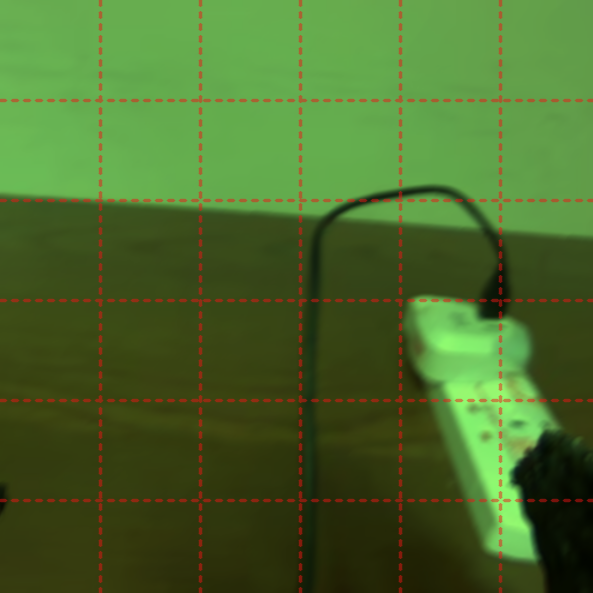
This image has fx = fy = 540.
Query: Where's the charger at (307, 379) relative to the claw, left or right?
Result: right
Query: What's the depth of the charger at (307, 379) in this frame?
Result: 37.4 cm
